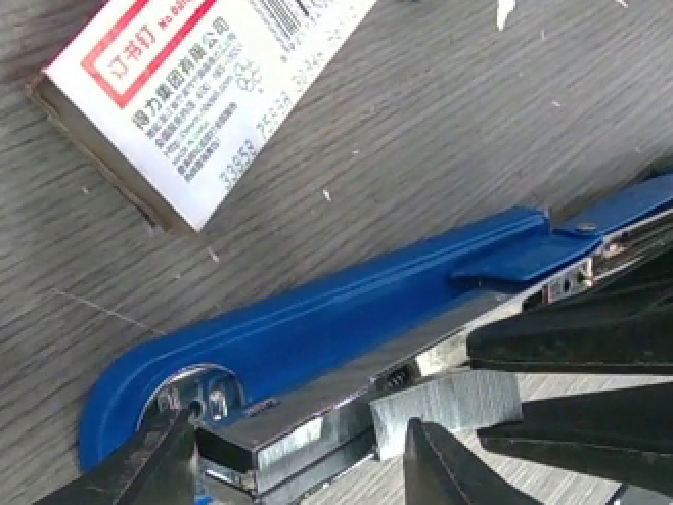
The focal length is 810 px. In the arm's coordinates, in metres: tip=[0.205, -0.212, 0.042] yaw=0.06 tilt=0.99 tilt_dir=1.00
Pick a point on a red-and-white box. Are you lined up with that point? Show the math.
Red-and-white box: at (178, 80)
Going straight down, the gripper lands at: (296, 429)
Offset right in the picture ≈ -0.018 m
Offset up in the picture ≈ 0.061 m
Picture right, in the arm's axes = (cos(yaw), sin(yaw)) = (cos(0.06), sin(0.06)) = (0.998, 0.060)
Picture up, in the arm's axes = (-sin(yaw), cos(yaw)) = (-0.060, 0.998)
Move = offset right × picture right + offset up × picture up = -0.018 × (0.998, 0.060) + 0.061 × (-0.060, 0.998) = (-0.022, 0.060) m
Goal = tip + move = (0.205, -0.212) + (-0.022, 0.060) = (0.183, -0.152) m
Distance to move = √((-0.022)² + 0.060²) = 0.064 m
Lined up (within 0.02 m)? 0.064 ≥ 0.02, so no
